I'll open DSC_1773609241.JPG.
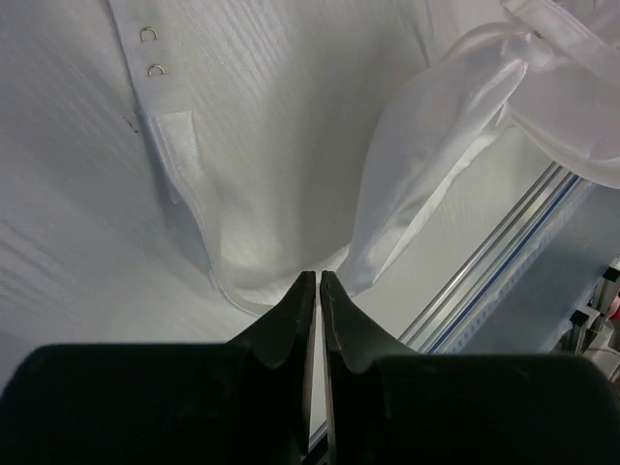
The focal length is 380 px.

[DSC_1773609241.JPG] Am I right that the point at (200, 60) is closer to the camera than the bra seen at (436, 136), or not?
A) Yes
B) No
A
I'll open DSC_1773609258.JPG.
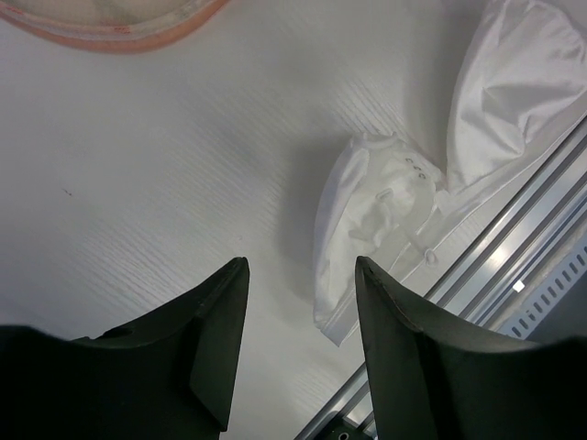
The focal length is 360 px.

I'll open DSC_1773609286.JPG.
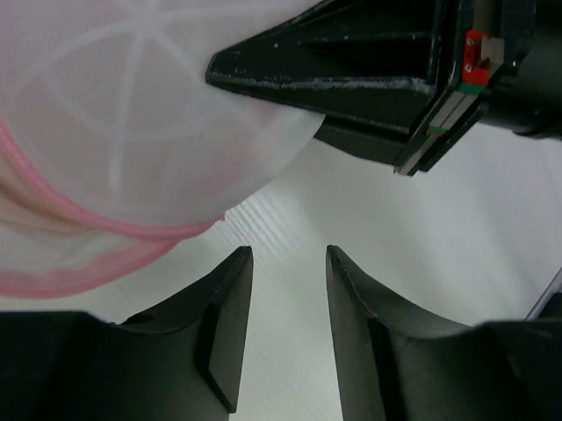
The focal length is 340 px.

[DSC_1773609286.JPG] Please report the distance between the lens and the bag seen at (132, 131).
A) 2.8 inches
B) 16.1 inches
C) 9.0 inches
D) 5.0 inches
D
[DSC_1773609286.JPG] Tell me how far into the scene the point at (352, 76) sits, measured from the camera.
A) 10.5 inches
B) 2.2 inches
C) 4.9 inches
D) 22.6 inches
C
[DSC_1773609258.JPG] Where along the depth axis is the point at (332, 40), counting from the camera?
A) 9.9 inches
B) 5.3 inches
A
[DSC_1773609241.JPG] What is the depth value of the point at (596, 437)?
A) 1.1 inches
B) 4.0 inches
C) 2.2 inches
A
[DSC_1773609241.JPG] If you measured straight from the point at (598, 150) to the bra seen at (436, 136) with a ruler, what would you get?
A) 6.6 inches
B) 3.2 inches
A
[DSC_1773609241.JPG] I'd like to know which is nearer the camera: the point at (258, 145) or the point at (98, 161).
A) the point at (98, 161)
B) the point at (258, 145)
A
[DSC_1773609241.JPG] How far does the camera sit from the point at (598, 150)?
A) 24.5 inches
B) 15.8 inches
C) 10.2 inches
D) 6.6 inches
C
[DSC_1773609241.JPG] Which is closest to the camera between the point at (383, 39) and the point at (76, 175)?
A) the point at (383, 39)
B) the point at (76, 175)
B
